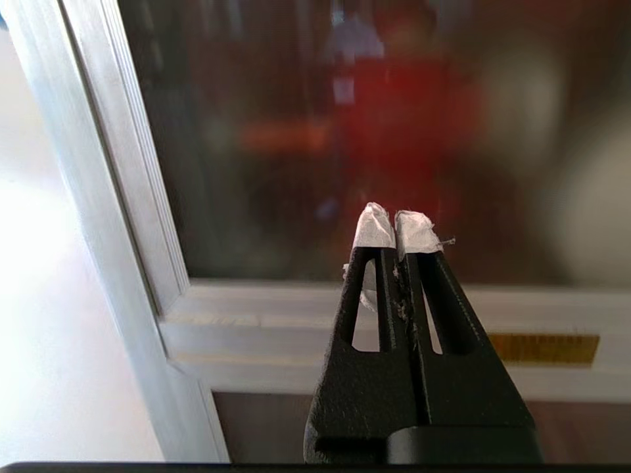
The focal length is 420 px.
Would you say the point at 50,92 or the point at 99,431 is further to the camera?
the point at 99,431

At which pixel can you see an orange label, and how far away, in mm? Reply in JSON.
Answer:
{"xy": [542, 348], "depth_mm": 324}

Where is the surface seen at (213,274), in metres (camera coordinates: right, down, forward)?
(-0.083, 0.032, 0.361)

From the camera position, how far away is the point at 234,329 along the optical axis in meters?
0.354

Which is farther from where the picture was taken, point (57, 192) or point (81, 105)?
point (57, 192)

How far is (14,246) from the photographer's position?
631 mm

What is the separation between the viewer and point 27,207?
59.6 cm

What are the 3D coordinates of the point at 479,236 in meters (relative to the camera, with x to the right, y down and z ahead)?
(0.126, 0.000, 0.315)

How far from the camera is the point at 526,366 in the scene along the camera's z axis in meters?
0.334

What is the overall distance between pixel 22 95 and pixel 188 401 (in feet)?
1.327

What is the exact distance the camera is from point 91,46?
0.896ft

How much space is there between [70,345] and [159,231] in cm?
49.8

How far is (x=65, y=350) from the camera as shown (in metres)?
0.719

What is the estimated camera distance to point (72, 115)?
0.948 ft

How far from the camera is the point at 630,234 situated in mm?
299

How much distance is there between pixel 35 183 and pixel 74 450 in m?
0.553

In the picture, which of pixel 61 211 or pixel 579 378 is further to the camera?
pixel 61 211
